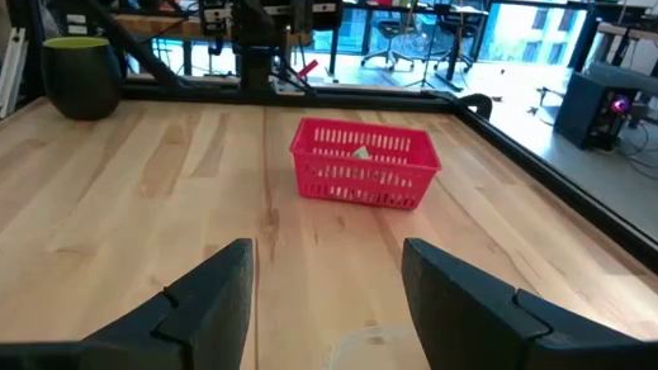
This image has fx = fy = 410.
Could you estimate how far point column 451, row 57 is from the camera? 172.9 in.
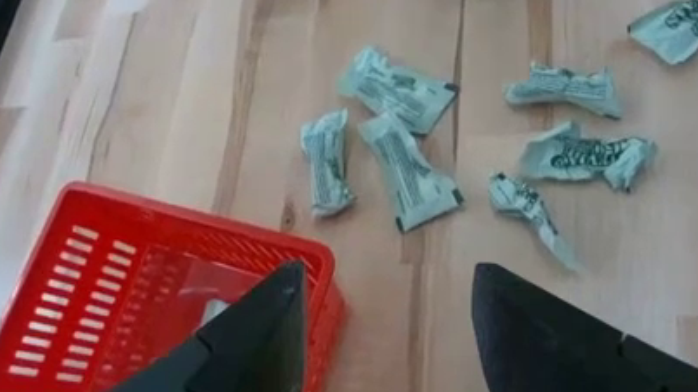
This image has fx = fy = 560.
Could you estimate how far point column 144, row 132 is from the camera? 13.5 in.
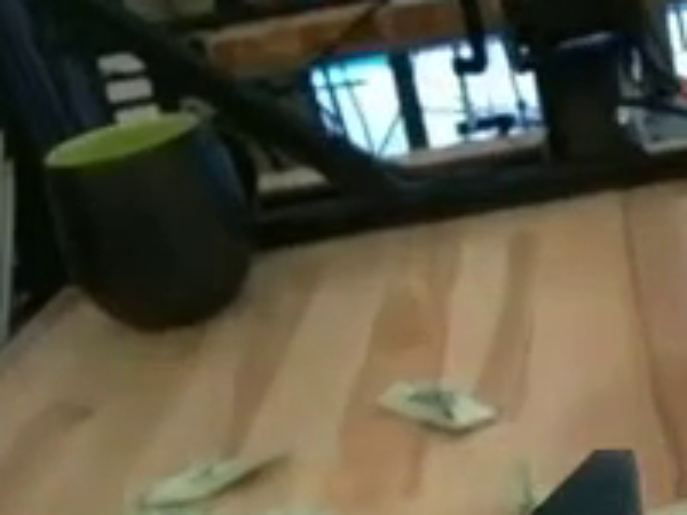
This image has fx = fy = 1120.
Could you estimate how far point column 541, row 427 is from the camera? 18.1 in.
